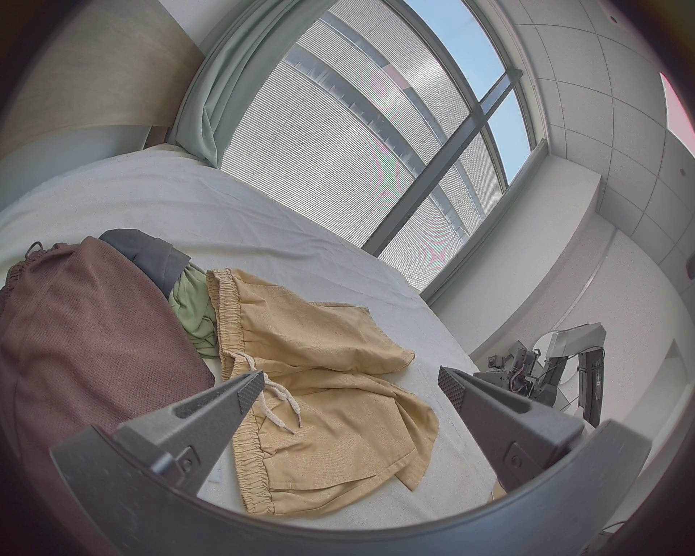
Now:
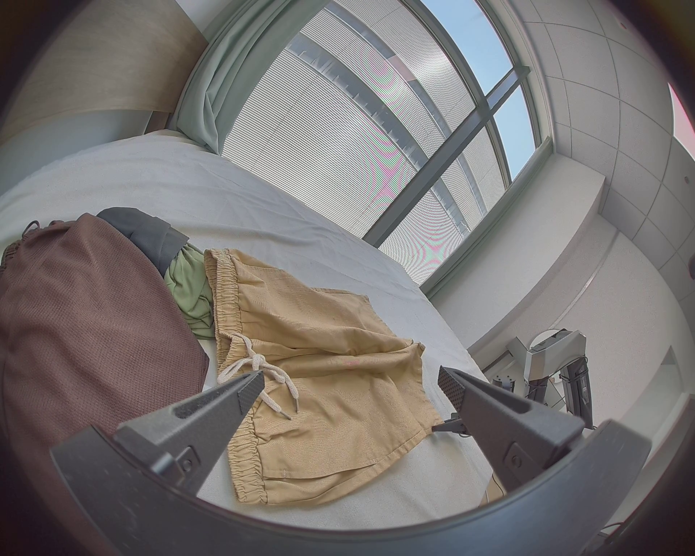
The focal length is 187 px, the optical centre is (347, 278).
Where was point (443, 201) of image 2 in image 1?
[441, 206]
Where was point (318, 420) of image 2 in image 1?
[321, 434]
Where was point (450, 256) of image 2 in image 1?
[450, 261]
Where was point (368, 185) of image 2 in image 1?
[366, 194]
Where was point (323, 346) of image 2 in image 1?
[323, 362]
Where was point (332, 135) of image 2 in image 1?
[330, 145]
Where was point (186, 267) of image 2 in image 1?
[189, 288]
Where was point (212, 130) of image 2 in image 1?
[210, 144]
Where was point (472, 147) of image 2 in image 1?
[468, 152]
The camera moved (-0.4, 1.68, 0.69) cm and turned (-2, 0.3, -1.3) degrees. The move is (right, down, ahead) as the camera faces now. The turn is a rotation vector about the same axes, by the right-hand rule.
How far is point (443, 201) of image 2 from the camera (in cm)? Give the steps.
Same point in image 1: (441, 206)
Lens distortion: too large to triangulate
Estimated depth ≈ 150.7 cm
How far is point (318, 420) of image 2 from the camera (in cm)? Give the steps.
Same point in image 1: (321, 434)
Lens distortion: too large to triangulate
Estimated depth ≈ 21.0 cm
